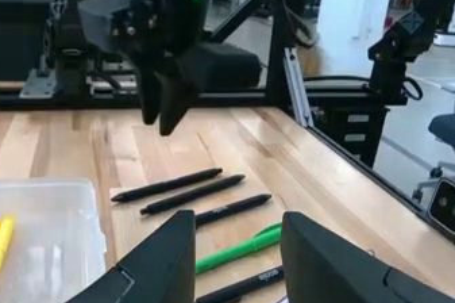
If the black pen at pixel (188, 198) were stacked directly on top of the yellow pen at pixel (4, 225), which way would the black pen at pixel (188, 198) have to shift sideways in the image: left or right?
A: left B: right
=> A
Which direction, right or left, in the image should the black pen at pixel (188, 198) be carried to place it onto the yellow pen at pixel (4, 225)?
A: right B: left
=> B
